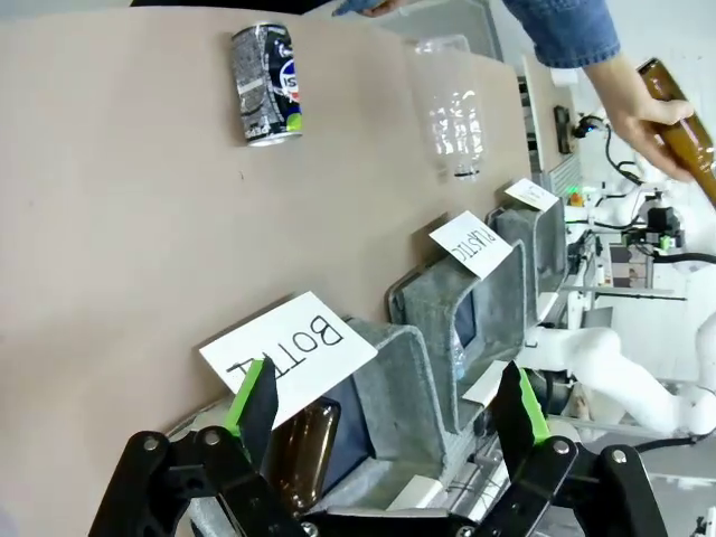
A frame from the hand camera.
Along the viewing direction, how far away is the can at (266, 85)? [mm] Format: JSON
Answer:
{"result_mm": 322}
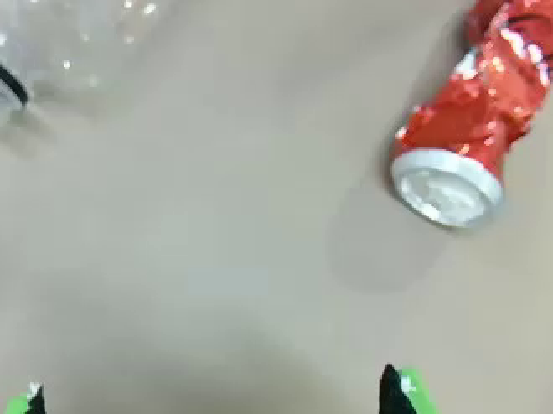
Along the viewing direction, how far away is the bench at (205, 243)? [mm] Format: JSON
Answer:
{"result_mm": 255}
